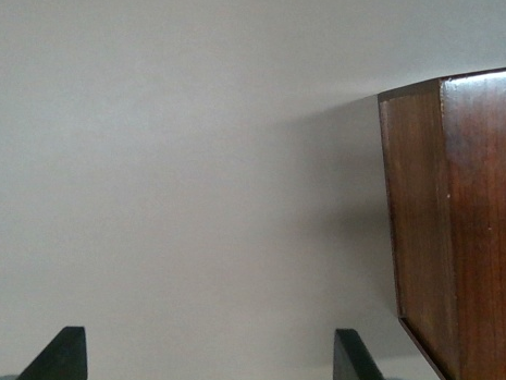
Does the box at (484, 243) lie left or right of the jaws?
right
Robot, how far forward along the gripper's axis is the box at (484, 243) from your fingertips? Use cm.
24.9cm
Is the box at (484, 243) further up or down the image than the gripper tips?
up
